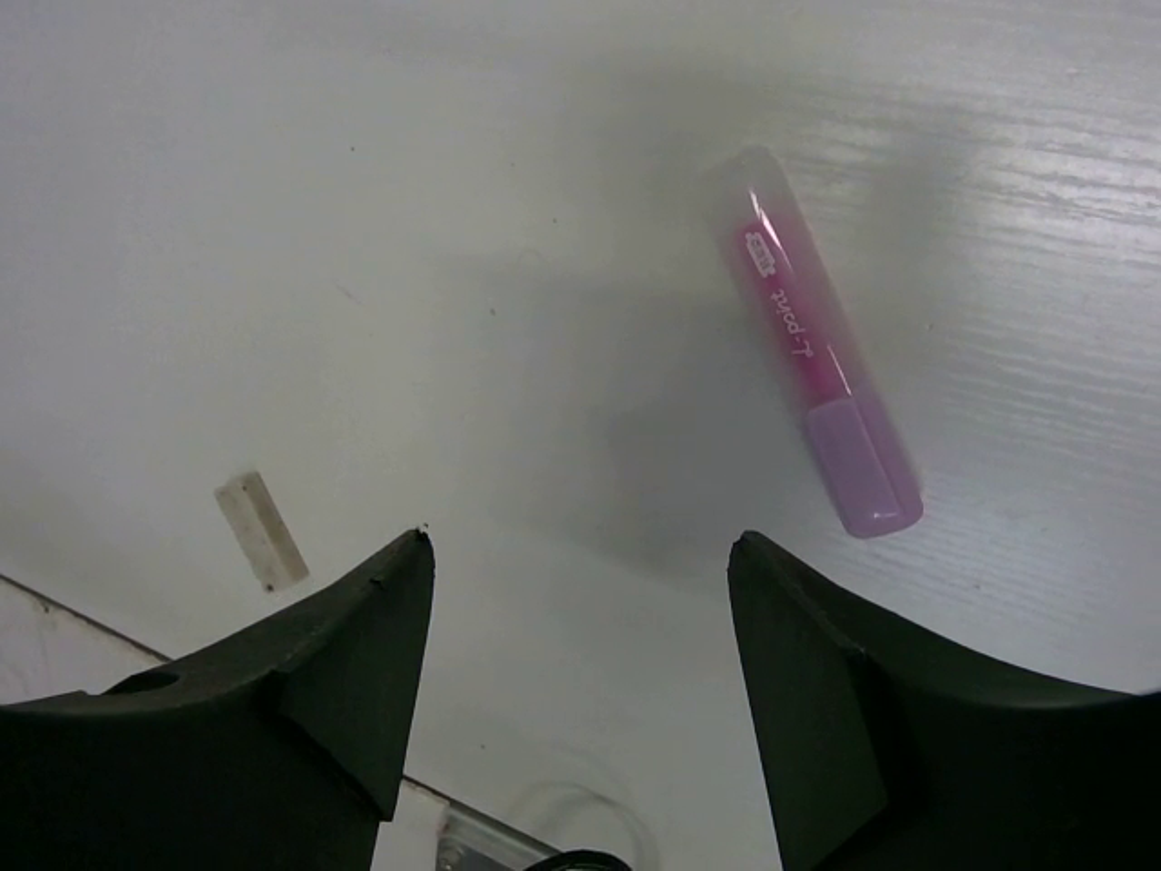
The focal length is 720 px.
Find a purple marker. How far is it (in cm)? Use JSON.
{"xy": [755, 218], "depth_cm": 20.6}
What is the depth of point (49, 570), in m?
0.415
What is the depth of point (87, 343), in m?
0.339
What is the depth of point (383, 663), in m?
0.112
